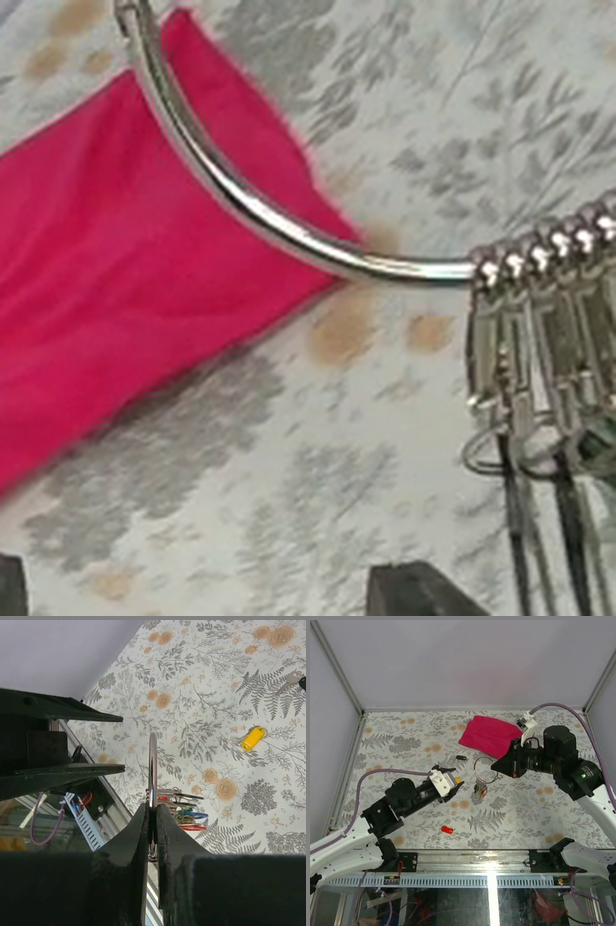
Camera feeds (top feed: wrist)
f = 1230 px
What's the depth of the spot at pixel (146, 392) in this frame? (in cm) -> The camera is 54.4 cm from the spot at pixel (146, 392).
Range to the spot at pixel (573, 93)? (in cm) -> About 57.7 cm from the camera.
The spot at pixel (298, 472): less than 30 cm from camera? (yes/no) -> no
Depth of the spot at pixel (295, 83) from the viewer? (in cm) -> It's 64.7 cm away.
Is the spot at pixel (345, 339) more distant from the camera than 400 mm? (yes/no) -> yes
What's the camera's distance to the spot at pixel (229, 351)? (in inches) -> Maybe 21.5 in.
